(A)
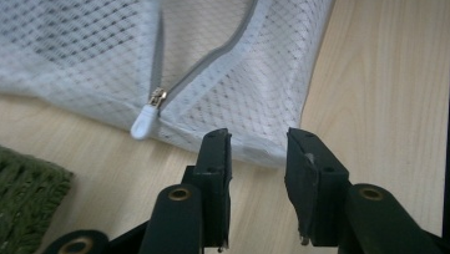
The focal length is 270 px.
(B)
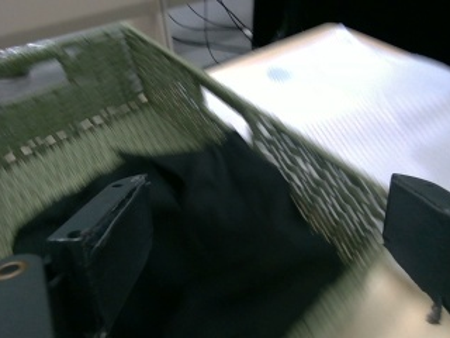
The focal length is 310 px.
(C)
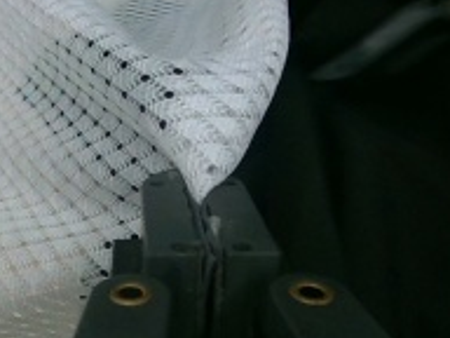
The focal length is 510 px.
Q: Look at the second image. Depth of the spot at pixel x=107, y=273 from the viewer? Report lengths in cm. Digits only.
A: 7.1
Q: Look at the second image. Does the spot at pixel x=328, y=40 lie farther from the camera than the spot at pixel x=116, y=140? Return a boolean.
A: true
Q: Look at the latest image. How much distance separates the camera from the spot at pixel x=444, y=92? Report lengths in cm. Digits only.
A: 29.3
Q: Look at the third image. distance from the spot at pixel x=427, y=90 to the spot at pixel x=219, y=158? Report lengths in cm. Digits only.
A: 20.8
